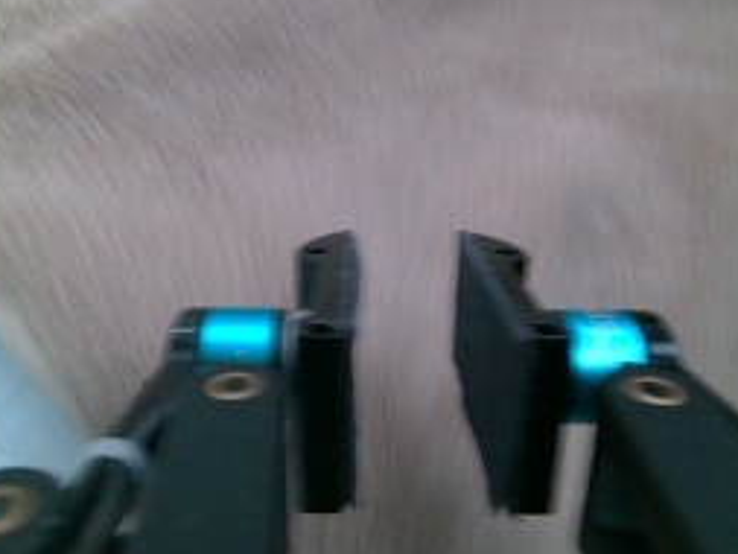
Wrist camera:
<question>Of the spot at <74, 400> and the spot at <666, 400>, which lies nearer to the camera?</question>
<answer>Looks like the spot at <666, 400>.</answer>
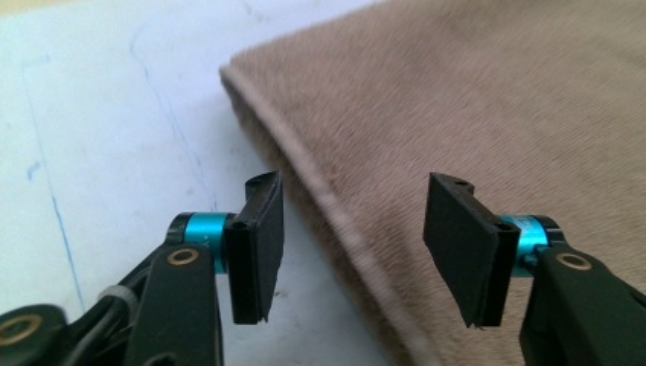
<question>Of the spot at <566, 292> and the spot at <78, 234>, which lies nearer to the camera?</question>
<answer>Looks like the spot at <566, 292>.</answer>
